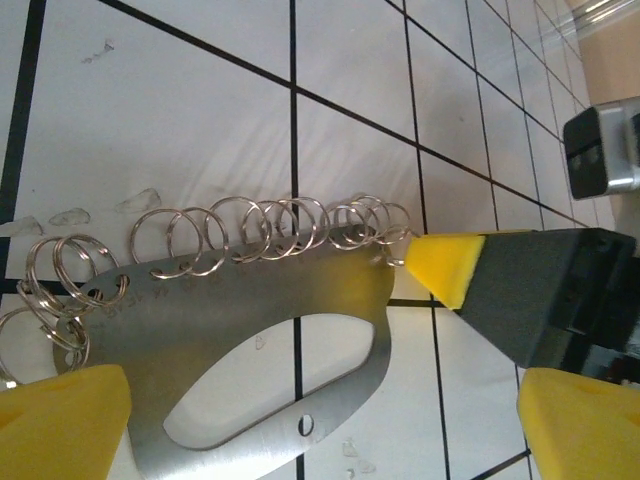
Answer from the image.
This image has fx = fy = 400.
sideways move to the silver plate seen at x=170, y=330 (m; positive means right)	-0.050
